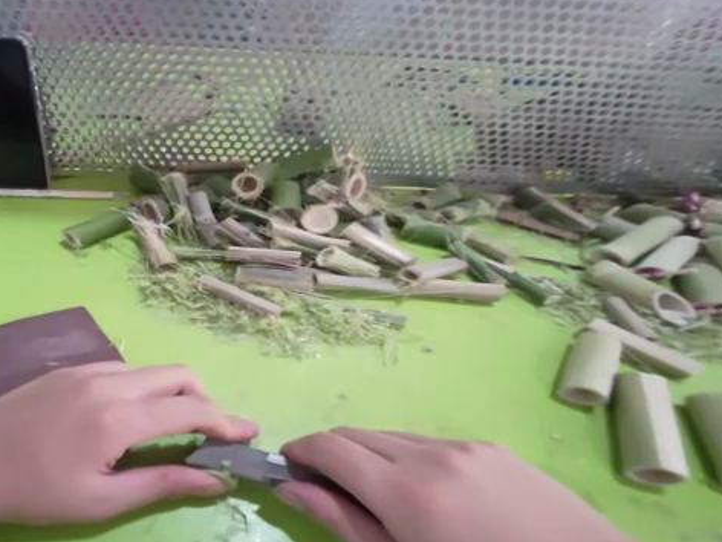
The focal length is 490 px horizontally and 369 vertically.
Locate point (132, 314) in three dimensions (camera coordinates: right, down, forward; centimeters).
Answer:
(-15.3, 3.9, 30.7)

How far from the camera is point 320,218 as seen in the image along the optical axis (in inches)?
15.71

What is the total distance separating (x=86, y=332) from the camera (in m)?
0.279

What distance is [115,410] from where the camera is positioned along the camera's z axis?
7.11 inches

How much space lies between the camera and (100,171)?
0.430 metres

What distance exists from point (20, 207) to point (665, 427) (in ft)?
1.619

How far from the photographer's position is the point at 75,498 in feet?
0.543

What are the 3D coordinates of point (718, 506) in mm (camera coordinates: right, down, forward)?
(171, 163, 325)

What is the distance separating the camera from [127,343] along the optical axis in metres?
0.281

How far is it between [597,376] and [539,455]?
7.9 cm

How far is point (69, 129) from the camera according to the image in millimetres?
486

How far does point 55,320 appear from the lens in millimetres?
280

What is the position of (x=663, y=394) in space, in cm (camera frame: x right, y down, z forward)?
(16.1, 9.7, 35.9)

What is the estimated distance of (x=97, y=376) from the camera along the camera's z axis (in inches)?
7.84
